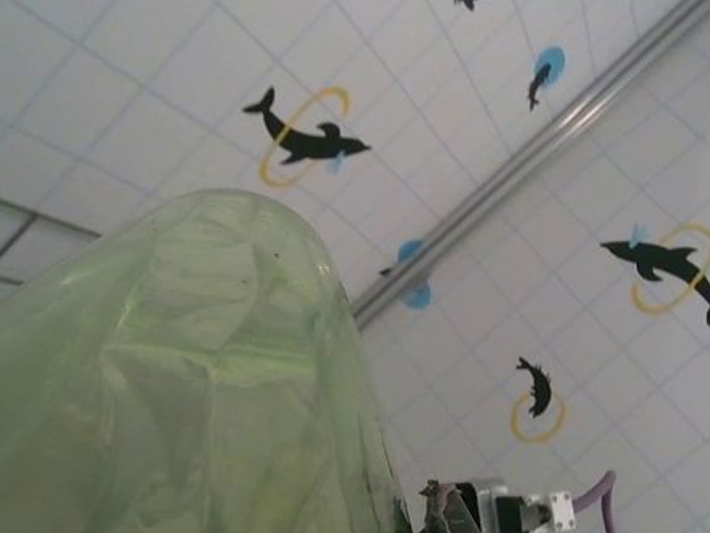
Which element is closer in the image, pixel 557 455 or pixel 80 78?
pixel 80 78

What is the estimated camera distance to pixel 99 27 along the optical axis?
1.582 ft

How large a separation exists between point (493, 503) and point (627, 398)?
0.553 m

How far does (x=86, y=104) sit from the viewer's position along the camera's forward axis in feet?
1.704

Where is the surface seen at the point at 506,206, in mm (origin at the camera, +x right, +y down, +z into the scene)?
(229, -90, 937)

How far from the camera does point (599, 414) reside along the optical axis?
0.798m

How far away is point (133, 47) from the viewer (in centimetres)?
50.7

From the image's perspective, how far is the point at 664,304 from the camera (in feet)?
2.617

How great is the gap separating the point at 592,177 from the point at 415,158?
0.278 meters

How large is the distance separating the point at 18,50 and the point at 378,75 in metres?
0.336

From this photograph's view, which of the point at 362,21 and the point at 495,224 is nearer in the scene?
the point at 362,21

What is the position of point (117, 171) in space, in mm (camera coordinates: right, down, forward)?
(-211, -84, 580)

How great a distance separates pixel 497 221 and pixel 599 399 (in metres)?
0.301

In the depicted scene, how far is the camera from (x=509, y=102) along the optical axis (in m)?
0.825

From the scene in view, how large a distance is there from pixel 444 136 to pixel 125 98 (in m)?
0.404

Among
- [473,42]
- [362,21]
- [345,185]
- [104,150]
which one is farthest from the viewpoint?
[345,185]

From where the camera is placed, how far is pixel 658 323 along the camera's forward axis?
795 millimetres

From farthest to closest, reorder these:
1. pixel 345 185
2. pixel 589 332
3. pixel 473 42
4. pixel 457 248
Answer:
1. pixel 457 248
2. pixel 589 332
3. pixel 345 185
4. pixel 473 42

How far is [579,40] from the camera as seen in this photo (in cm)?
80.7

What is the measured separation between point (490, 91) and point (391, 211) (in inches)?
7.87

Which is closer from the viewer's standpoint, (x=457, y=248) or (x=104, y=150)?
(x=104, y=150)

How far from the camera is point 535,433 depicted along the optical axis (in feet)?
2.720

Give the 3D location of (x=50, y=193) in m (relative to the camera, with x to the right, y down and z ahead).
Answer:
(-0.260, -0.061, 0.557)
